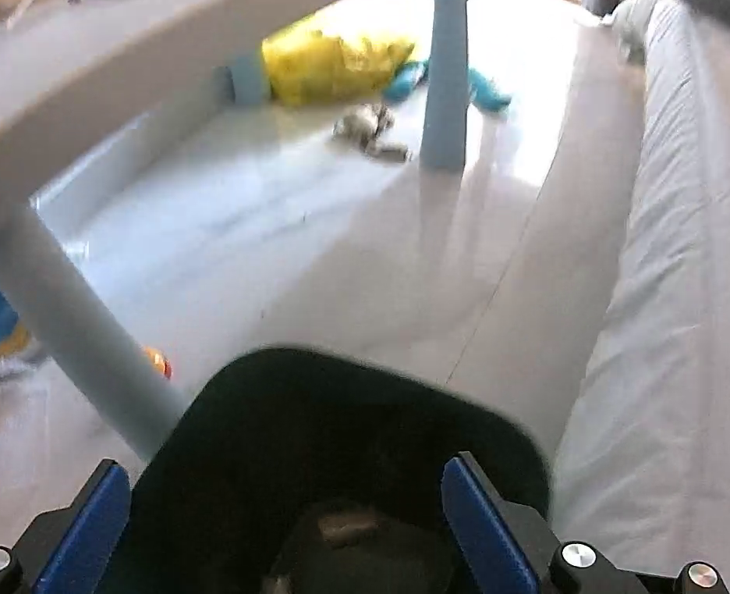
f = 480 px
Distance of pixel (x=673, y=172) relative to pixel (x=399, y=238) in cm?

45.4cm.

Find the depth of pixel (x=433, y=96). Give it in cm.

75.8cm.

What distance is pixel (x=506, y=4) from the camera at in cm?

145.0cm.

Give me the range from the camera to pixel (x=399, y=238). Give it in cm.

74.5cm.

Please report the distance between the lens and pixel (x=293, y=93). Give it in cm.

96.7cm.

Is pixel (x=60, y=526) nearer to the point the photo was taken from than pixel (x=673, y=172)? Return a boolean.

True

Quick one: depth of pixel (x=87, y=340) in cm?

29.2cm.

